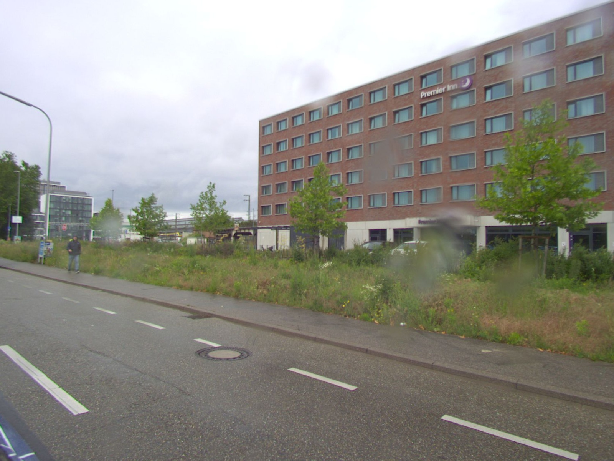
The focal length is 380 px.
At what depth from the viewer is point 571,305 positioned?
6896mm

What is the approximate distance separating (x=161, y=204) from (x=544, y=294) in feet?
108

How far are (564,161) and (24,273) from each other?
21.4 m

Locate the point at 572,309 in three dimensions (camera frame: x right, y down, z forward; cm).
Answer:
(474, 137, 693)

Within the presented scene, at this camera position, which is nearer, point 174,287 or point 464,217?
point 174,287

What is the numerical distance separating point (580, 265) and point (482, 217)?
26.1 m

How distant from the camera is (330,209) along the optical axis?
20571mm

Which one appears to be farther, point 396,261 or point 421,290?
point 396,261

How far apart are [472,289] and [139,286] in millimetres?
9984

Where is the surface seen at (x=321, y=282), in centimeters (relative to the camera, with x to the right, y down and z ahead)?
(41, 141, 1076)

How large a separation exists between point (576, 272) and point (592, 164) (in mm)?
3452

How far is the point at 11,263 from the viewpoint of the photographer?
70.9 ft

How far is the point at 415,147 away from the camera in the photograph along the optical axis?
41111mm

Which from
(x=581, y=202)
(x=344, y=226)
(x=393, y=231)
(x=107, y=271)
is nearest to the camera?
(x=581, y=202)

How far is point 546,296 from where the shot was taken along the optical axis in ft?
24.3

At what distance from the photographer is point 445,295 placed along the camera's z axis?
8.11 metres

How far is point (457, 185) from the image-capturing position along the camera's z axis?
3846 cm

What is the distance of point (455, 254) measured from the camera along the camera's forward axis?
15.2m

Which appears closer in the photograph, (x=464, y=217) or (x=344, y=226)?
(x=344, y=226)

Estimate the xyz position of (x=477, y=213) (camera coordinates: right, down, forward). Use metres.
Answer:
(16.13, -1.58, 36.63)

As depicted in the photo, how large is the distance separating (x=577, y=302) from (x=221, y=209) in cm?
2320

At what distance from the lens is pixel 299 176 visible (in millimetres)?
52842

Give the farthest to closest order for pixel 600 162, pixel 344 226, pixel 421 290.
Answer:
pixel 344 226 > pixel 600 162 > pixel 421 290
